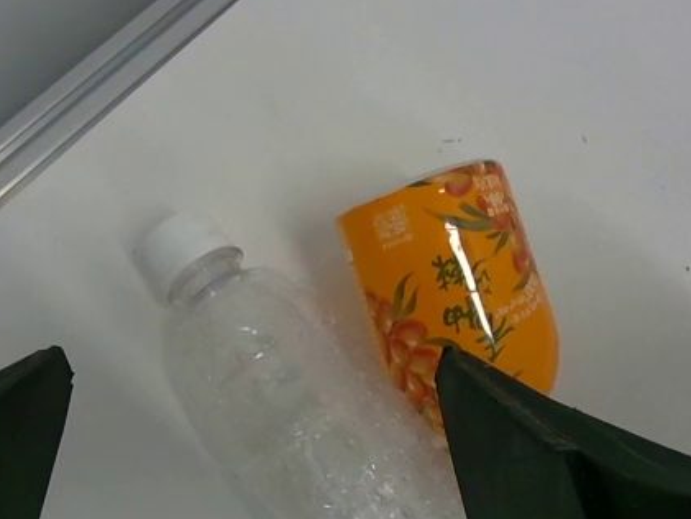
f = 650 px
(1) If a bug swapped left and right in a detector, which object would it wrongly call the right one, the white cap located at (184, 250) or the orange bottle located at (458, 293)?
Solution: The white cap
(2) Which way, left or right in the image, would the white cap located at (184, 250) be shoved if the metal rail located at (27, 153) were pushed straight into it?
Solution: Right
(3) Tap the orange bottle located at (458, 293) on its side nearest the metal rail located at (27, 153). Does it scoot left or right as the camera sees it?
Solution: Right
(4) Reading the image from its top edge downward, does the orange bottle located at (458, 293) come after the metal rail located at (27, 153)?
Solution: Yes
